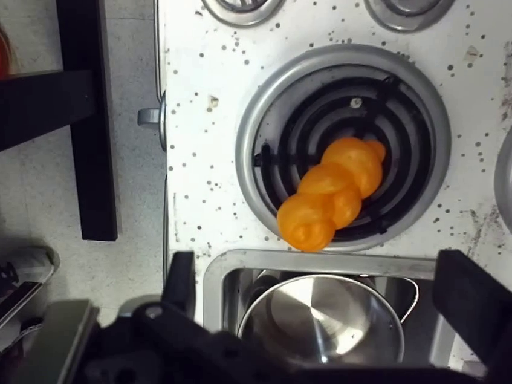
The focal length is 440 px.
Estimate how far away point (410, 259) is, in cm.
31.4
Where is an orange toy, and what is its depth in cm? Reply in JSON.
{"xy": [332, 185], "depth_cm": 25.9}
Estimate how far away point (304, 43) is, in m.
0.271
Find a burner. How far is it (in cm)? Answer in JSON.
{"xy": [417, 150], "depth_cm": 27.5}
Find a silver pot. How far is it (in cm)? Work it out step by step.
Position in the image: (320, 320)
Edges: (241, 320), (399, 319)
Apparent span = √((399 - 241)² + (320 - 319)²) = 158 px
Real span ≈ 12.5 cm
Depth = focal length × real span / apparent span = 440 × 12.5 / 158 = 34.8 cm
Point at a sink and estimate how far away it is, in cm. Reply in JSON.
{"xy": [375, 265], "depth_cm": 31.6}
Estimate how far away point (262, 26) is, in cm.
27.0
